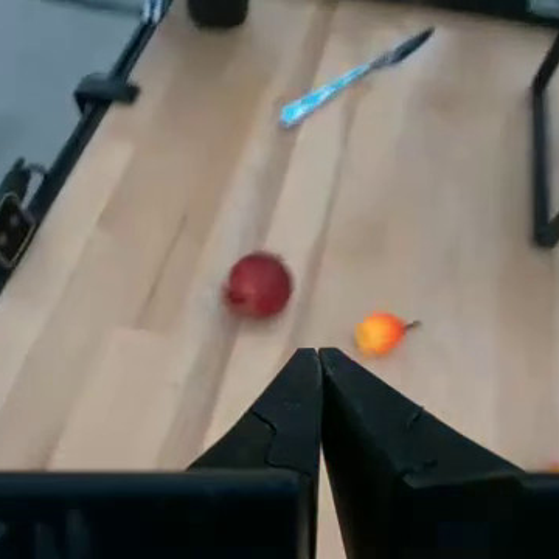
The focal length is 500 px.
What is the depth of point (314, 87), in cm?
50.3
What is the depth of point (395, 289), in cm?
39.2
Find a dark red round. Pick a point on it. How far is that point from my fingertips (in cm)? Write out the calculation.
Where the fingertips would meet: pixel (314, 367), depth ≈ 10.9 cm
Dark red round: pixel (260, 284), depth ≈ 34.7 cm
Forward = object depth - fingertip depth = 34.7 - 10.9 = 23.8 cm
Right of the fingertips ≈ -1.5 cm
Down from the fingertips ≈ -1.7 cm
Straight-line distance = √(forward² + right² + down²) = √(23.8² + (-1.5)² + (-1.7)²) = 23.9 cm
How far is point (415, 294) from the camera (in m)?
0.39
